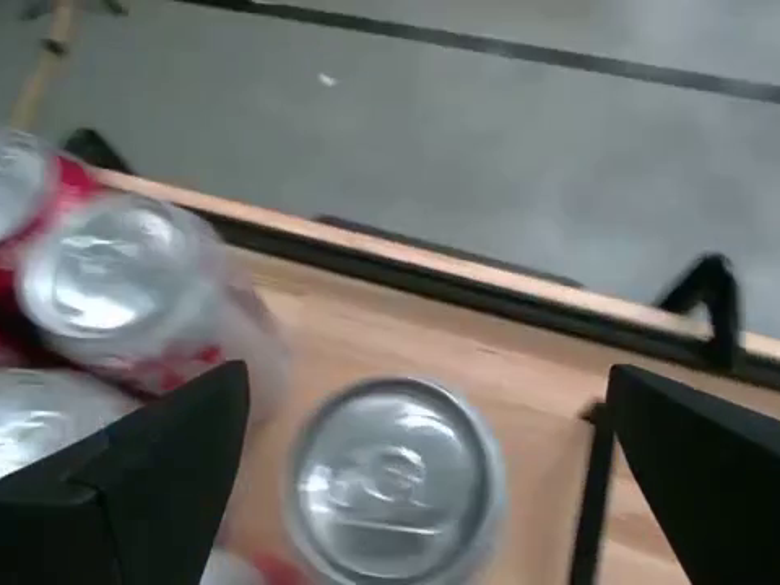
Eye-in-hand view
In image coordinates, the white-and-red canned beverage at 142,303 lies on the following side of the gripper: left.
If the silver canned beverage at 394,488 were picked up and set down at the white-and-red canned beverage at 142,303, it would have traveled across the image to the left.
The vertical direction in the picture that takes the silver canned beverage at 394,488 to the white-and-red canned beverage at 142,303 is up.
